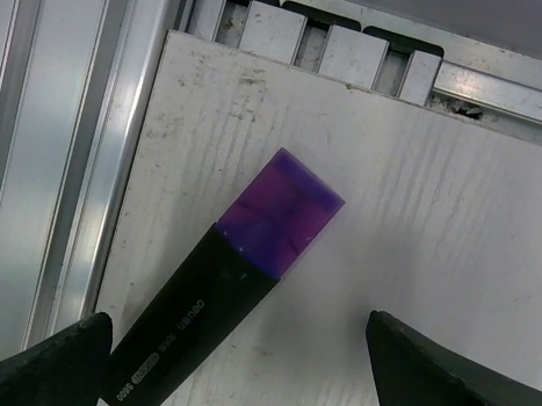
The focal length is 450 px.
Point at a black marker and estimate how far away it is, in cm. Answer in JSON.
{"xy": [245, 253], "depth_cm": 13.6}
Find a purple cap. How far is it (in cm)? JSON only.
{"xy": [283, 208], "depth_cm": 13.6}
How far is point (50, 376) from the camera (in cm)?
10.4
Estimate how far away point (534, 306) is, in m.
0.144
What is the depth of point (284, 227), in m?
0.137
